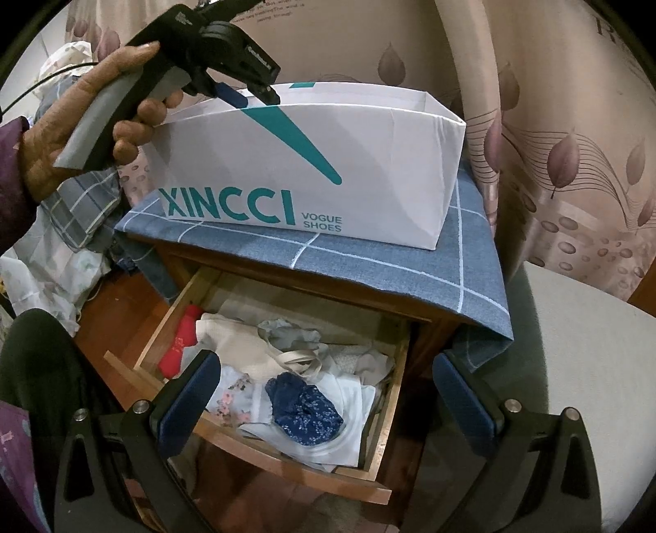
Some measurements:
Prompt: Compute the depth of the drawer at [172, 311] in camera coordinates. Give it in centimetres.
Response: 34.9 cm from the camera.

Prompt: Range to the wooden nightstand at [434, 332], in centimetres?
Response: 26.9 cm, roughly.

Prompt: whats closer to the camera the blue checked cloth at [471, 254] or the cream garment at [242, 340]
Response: It looks like the blue checked cloth is nearer.

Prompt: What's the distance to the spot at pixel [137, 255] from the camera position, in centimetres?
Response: About 32.7 cm from the camera.

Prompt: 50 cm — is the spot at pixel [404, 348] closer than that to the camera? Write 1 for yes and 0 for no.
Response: 1

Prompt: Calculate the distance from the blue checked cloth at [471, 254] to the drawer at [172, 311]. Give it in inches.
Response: Around 16.3 in.

